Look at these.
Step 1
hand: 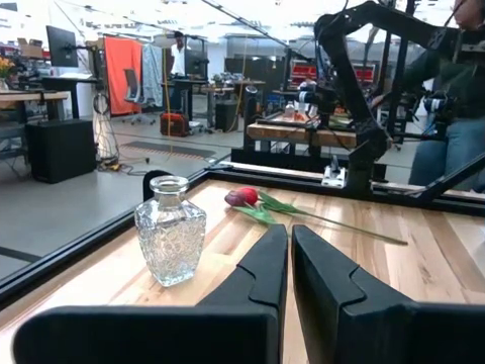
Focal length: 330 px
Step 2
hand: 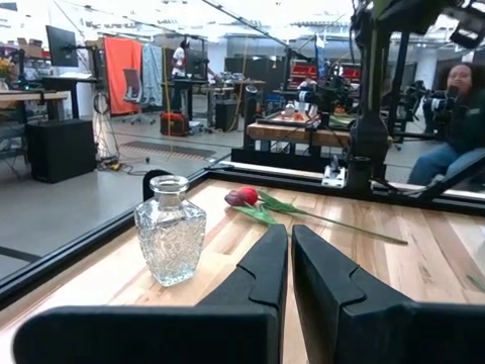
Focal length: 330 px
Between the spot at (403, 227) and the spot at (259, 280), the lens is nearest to the spot at (259, 280).
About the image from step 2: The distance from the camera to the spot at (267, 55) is 459.7 cm.
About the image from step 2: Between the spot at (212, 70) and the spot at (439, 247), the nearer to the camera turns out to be the spot at (439, 247).
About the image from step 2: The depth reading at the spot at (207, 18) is 466.1 cm.
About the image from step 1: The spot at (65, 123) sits 338.9 cm from the camera.
